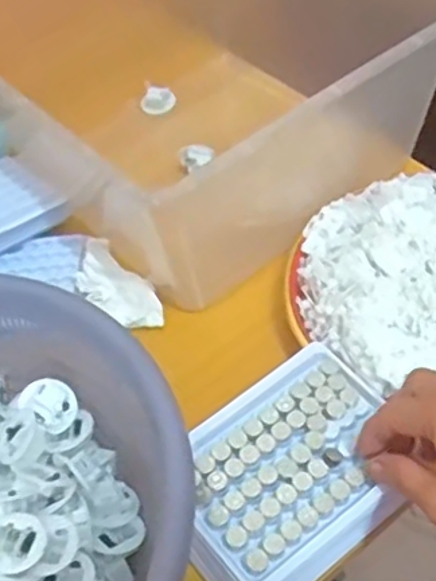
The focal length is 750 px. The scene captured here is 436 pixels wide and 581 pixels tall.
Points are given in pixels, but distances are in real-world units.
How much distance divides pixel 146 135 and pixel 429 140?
0.654 metres

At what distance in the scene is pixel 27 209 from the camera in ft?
1.941

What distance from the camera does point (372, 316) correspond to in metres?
0.486

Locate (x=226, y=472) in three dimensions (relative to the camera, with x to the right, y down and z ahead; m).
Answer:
(0.005, 0.100, 0.407)

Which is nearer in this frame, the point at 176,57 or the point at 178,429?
the point at 178,429

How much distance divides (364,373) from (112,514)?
0.176 metres

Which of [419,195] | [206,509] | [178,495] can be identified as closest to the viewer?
[178,495]

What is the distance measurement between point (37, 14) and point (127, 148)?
133 millimetres

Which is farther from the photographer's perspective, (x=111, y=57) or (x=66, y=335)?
(x=111, y=57)

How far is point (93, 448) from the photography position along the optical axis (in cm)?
44.5

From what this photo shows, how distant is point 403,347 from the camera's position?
0.469 metres

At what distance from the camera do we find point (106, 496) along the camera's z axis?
0.416m

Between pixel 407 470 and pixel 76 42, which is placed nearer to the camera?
pixel 407 470

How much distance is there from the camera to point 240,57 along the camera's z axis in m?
0.739

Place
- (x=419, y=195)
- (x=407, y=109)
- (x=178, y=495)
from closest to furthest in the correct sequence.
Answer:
(x=178, y=495)
(x=419, y=195)
(x=407, y=109)

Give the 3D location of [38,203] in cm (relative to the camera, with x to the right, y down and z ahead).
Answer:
(-13.9, -6.7, 59.2)

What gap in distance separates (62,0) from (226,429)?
0.413 metres

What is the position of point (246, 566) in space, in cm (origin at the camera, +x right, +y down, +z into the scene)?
(1.5, 14.1, 37.6)

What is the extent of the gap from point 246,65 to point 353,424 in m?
0.431

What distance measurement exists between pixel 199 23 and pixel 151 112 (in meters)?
0.094

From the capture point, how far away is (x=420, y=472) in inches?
14.38

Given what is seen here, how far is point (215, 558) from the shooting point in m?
0.390

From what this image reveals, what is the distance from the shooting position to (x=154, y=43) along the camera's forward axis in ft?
2.312
